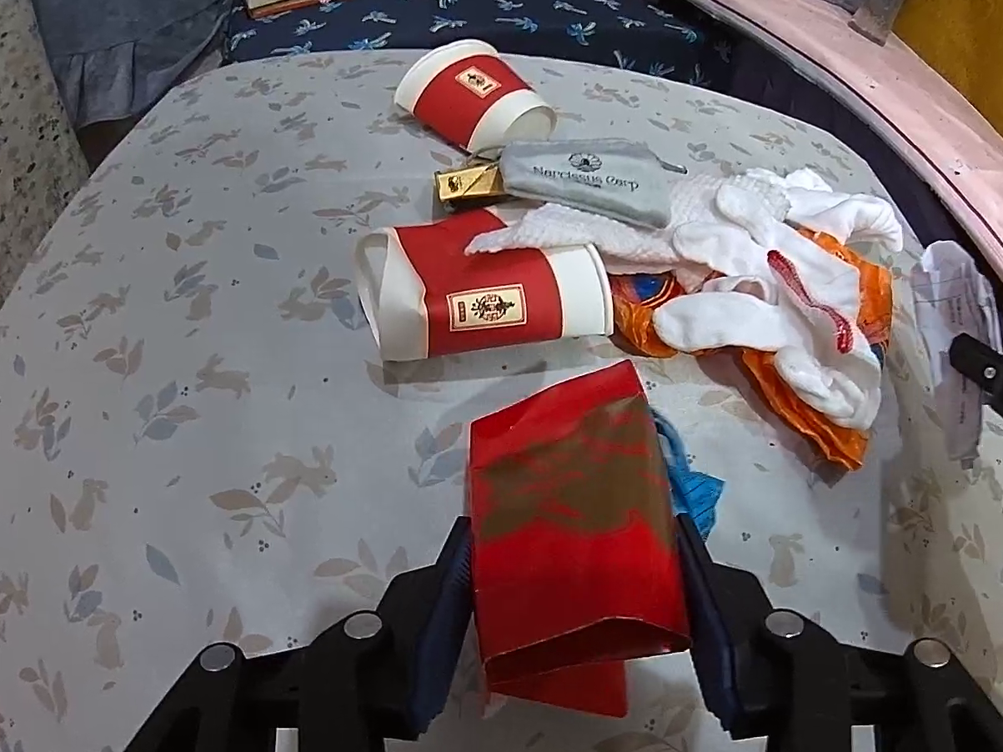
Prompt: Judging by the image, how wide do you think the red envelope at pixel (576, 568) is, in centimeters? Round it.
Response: 4 cm

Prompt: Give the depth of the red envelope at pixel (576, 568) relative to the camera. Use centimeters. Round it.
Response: 10 cm

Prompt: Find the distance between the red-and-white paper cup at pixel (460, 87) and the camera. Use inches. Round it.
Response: 10 in

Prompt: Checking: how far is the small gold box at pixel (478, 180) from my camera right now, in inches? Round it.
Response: 8 in

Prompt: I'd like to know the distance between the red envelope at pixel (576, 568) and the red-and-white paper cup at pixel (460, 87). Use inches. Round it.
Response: 11 in

